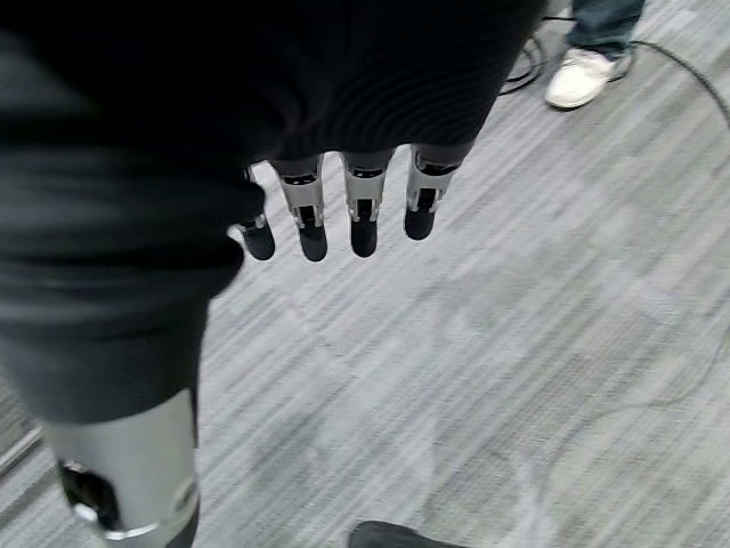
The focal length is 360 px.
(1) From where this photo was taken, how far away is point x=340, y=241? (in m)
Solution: around 0.697 m
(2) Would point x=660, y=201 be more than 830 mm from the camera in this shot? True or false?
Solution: false
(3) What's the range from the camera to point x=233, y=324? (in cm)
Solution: around 71.1 cm
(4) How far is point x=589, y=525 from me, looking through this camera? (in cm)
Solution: around 50.5 cm
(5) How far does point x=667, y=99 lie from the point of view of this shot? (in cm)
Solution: around 64.5 cm
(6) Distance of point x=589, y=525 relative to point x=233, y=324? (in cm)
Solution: around 65.7 cm
